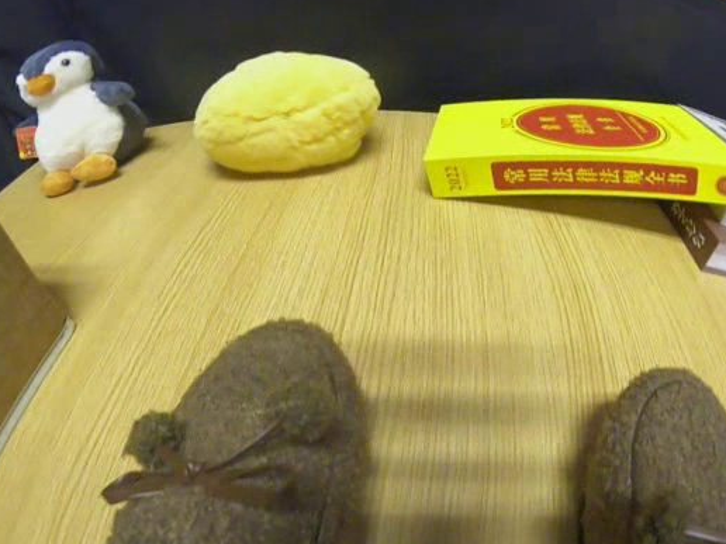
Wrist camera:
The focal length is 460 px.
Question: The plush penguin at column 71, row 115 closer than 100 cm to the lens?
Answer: Yep

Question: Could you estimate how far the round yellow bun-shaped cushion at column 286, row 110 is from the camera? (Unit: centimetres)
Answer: I'd say 36.5 cm.

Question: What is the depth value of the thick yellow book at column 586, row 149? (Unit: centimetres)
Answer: I'd estimate 32.0 cm.

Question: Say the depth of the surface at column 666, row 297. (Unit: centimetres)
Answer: About 28.0 cm from the camera.

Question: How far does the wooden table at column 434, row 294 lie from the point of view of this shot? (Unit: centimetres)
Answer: 28.7 cm or so.

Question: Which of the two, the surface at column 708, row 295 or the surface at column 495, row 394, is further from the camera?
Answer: I think the surface at column 708, row 295.

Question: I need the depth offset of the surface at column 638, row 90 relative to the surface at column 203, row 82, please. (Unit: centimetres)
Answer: Around -17.1 cm, I think.

